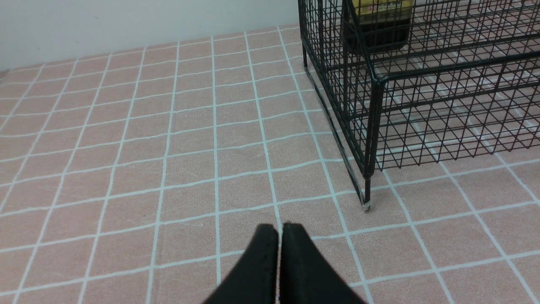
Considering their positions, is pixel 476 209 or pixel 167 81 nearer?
pixel 476 209

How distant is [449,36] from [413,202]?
28.5cm

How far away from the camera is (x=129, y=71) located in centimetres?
50.9

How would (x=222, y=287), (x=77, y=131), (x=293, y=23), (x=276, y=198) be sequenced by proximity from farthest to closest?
(x=293, y=23)
(x=77, y=131)
(x=276, y=198)
(x=222, y=287)

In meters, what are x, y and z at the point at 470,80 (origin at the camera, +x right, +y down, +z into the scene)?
(0.212, -0.082, 0.410)

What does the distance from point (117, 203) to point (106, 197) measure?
0.045 ft

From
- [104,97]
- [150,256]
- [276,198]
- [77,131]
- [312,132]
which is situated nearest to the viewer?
[150,256]

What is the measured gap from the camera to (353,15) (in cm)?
23.0

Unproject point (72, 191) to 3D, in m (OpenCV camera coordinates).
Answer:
(-0.183, 0.031, 0.350)

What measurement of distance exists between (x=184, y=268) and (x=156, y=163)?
0.13 metres

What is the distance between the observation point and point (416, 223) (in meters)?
0.28

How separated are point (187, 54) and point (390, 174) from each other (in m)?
0.34

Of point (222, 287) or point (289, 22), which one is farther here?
point (289, 22)

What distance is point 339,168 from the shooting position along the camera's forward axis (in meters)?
0.34

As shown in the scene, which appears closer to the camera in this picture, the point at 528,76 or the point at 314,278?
the point at 314,278

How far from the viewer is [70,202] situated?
0.34m

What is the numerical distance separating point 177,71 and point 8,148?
0.688ft

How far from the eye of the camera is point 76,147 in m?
0.40

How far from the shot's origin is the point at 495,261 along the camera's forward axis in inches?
10.10

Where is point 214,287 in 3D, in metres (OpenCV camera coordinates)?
(-0.039, 0.090, 0.264)

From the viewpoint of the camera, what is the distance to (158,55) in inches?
21.10

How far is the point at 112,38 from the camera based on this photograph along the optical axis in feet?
1.78

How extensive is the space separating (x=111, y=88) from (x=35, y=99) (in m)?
0.10
